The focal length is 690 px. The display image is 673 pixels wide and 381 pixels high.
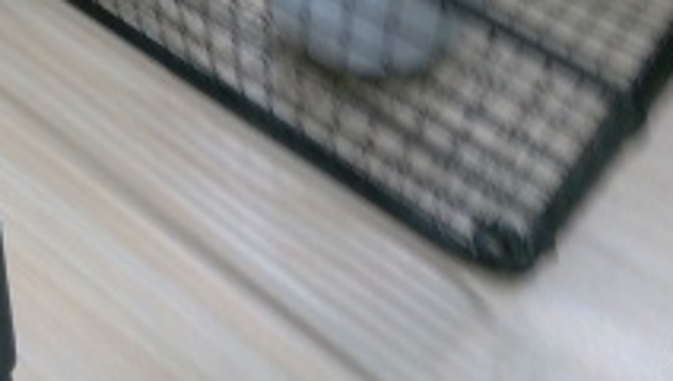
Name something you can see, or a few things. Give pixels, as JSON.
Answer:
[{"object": "basket", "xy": [563, 141]}]

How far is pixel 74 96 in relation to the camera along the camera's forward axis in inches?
10.18

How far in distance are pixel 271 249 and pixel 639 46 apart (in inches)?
6.81

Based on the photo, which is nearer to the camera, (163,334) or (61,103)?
(163,334)

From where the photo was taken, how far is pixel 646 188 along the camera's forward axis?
0.839 ft

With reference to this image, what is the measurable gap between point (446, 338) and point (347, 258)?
0.133 ft

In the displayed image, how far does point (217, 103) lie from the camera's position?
26.1cm

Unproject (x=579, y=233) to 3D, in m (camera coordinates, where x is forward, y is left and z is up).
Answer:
(0.244, -0.083, -0.015)

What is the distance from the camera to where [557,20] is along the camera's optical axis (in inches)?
11.50

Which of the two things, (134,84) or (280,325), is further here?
(134,84)

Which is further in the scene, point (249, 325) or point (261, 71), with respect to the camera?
point (261, 71)

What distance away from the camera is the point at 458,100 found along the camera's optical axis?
0.27 meters

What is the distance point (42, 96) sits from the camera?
25.8 centimetres

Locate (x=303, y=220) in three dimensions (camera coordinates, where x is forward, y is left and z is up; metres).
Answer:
(0.239, 0.012, -0.010)

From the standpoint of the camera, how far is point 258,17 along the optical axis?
282 mm

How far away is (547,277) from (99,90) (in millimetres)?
177

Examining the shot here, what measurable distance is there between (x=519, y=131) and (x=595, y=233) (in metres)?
0.04

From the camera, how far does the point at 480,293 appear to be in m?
0.23
